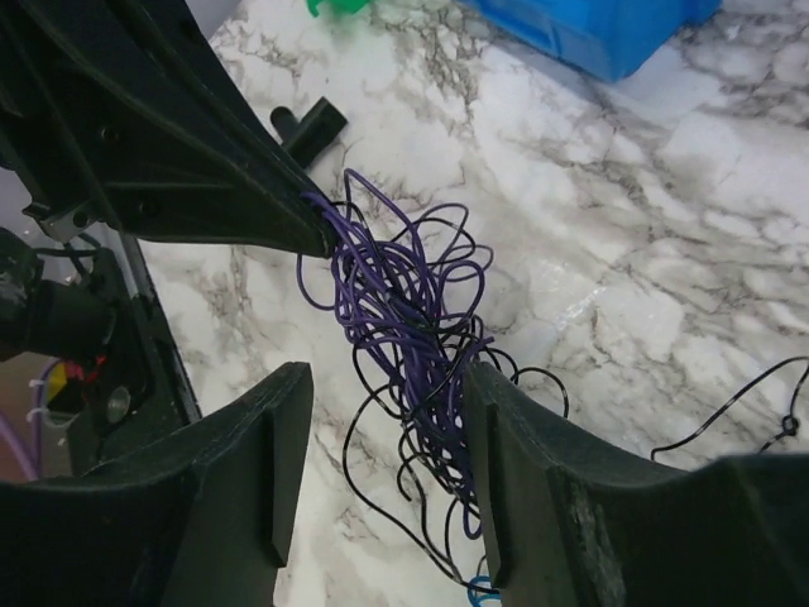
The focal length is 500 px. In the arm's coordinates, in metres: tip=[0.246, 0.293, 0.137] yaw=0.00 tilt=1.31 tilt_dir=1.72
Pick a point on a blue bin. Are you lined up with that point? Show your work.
Blue bin: pixel (604, 37)
Going straight down, the gripper lands at: (412, 382)
Offset right in the image ≈ 0.079 m
Offset up in the image ≈ 0.165 m
Image right, in the arm's axes = (cos(yaw), sin(yaw)) = (cos(0.00), sin(0.00)) = (1.000, 0.000)
Image up, in the arm's axes = (-sin(yaw), cos(yaw)) = (0.000, 1.000)
Move = offset right * image right + offset up * image up = 0.079 * (1.000, 0.000) + 0.165 * (0.000, 1.000) = (0.079, 0.165) m
New position = tip + move = (0.246, 0.293) + (0.079, 0.165) = (0.325, 0.458) m
Length of the move = sqrt(0.079^2 + 0.165^2) = 0.183 m
Lined up (within 0.02 m)? 0.183 >= 0.02, so no
